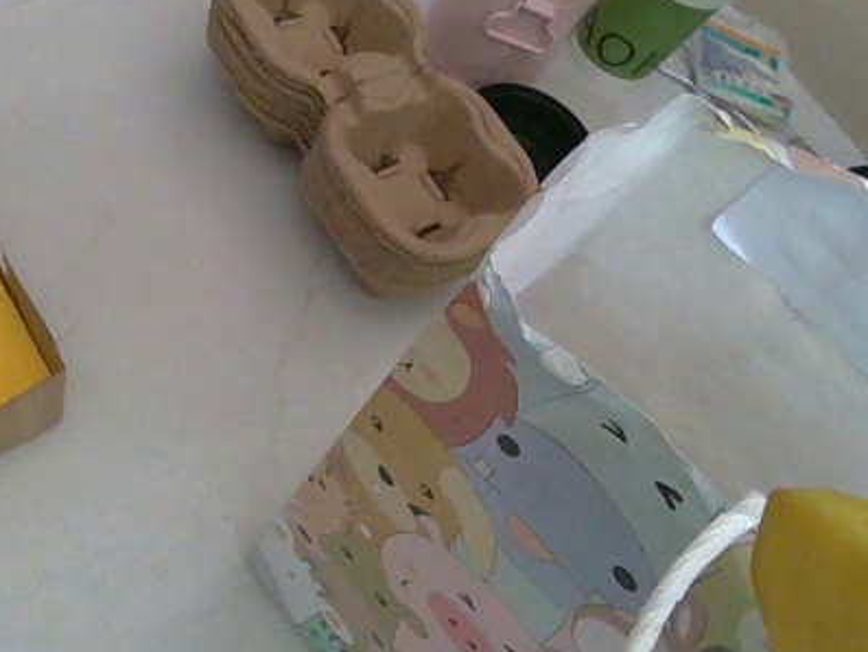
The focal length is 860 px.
- remaining stroke from fingertips to the bag near (562,460): 3.0 inches.
- the bag near (562,460) left/right from fingers: Right 1.8 inches.
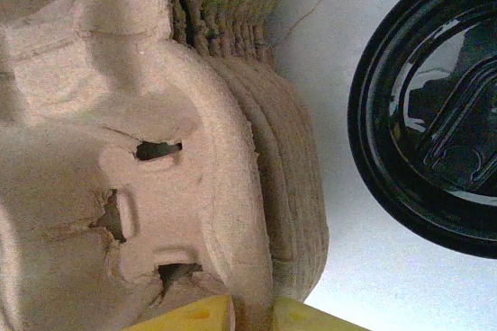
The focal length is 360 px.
- remaining stroke from fingertips to the loose black lid near (448,115): 2.1 inches.
- the loose black lid near (448,115) left/right from fingers: Right 2.7 inches.
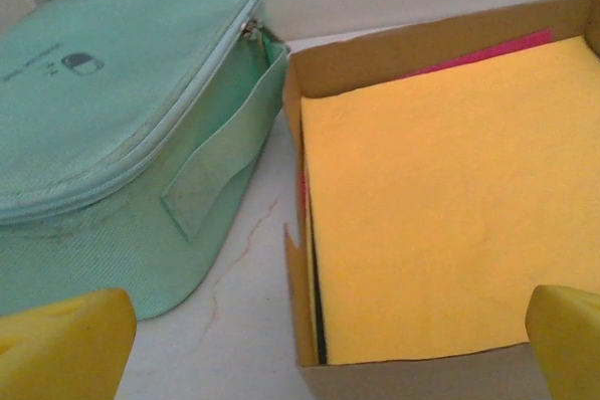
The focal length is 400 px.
- remaining stroke from fingertips to the mint zip pouch near (101,122): 4.1 inches.
- the mint zip pouch near (101,122) left/right from fingers: Left 4.2 inches.
